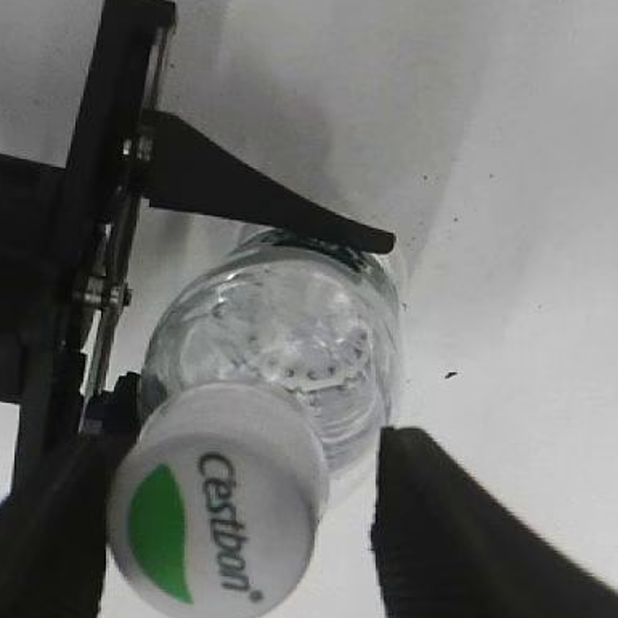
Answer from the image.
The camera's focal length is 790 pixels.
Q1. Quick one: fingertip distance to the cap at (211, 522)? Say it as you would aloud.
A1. Two centimetres.

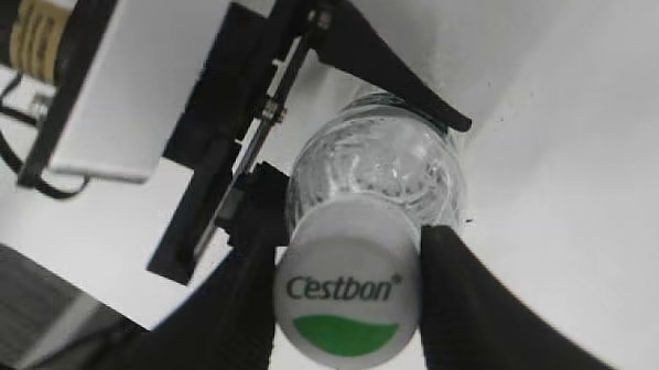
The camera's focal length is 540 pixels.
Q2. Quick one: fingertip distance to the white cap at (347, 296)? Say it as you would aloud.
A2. Two centimetres.

